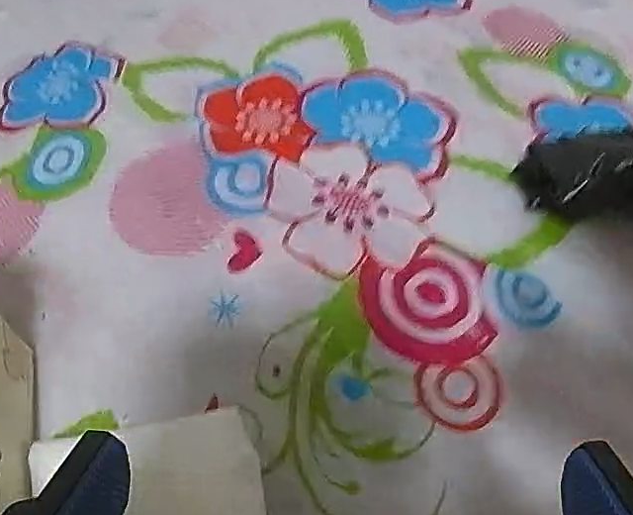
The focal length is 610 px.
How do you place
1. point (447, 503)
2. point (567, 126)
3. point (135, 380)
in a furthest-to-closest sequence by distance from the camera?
point (567, 126)
point (135, 380)
point (447, 503)

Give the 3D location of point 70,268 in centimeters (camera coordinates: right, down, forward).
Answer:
(-10.0, 0.4, 23.3)

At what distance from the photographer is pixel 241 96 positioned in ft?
0.958

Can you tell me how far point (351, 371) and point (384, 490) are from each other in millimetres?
43

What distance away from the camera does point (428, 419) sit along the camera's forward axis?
0.631 ft

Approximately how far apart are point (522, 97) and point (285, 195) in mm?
135

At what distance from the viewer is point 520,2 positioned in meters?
0.346

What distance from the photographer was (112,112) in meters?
0.289

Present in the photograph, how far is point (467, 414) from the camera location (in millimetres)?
193

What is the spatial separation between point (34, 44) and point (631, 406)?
0.375m

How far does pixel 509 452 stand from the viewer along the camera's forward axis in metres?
0.184

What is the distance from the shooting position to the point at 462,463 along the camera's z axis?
7.20 inches

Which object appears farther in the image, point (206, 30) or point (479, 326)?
point (206, 30)

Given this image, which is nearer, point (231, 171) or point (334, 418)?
point (334, 418)

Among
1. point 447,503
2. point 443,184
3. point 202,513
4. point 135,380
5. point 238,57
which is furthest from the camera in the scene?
point 238,57

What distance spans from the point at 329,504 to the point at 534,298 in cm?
10.7

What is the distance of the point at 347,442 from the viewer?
0.189 meters

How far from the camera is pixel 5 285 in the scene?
0.229 meters

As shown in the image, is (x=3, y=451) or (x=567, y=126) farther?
(x=567, y=126)

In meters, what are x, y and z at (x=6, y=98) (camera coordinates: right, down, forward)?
(-0.176, -0.091, 0.305)

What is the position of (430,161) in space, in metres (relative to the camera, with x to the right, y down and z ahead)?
(0.050, -0.042, 0.262)

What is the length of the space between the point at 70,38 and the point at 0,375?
24.6 cm

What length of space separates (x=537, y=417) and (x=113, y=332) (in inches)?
6.07
